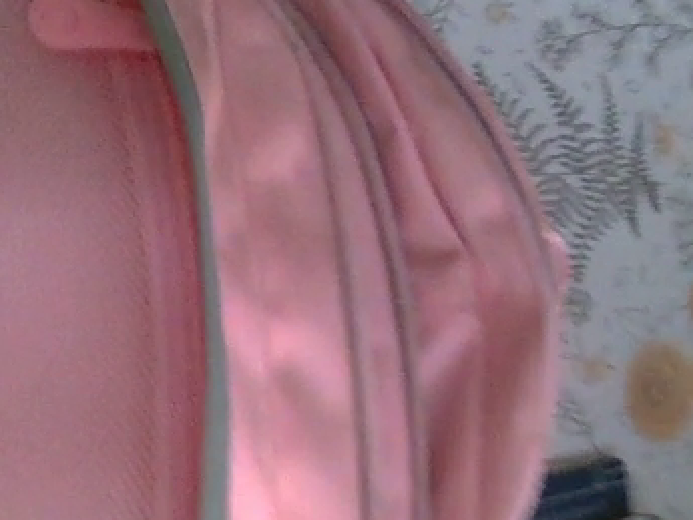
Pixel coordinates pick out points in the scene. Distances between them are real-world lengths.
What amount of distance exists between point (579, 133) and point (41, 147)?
0.844ft

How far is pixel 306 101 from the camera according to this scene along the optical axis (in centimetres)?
20.8

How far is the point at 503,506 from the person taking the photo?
0.751 feet

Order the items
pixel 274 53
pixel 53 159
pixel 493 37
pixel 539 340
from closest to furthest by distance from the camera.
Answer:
pixel 53 159 → pixel 274 53 → pixel 539 340 → pixel 493 37

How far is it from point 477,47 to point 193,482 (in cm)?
23.5

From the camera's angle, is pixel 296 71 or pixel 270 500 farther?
pixel 296 71

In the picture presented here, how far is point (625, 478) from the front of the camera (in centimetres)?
34.3

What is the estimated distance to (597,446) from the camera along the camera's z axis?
1.135 feet

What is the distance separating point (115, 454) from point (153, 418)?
0.01m

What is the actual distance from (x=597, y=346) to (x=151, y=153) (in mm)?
237

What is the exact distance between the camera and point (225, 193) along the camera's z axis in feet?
0.64

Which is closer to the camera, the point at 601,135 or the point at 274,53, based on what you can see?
the point at 274,53

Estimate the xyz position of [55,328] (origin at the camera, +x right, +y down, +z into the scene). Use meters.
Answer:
(-0.068, 0.016, 0.178)

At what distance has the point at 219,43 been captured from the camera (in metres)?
0.20

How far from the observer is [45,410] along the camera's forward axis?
175mm

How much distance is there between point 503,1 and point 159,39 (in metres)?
0.21

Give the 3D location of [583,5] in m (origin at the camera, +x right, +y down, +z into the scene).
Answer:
(0.110, -0.118, 0.377)

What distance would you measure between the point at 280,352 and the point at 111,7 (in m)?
0.10

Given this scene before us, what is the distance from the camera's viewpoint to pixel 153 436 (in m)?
0.18

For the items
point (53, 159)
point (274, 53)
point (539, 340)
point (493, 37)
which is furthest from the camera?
point (493, 37)

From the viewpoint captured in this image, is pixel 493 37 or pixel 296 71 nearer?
pixel 296 71

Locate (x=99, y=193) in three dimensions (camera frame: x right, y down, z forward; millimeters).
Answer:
(-59, -16, 185)

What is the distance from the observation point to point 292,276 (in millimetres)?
202
